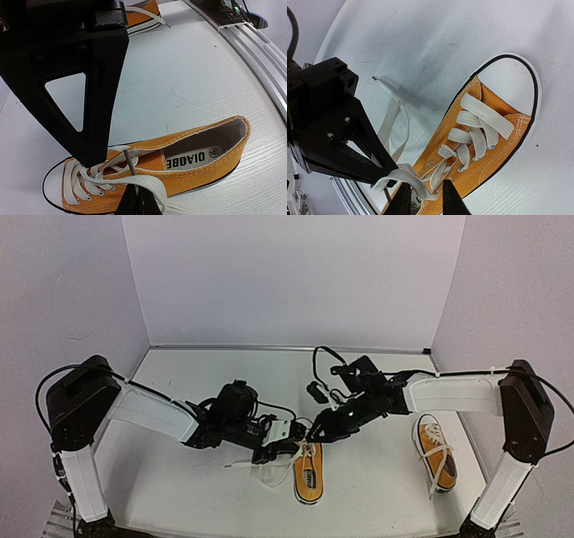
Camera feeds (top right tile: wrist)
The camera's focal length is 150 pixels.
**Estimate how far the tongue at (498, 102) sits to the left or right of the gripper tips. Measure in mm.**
58 to the right

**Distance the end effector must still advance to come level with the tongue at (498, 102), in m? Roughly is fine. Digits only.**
0.05

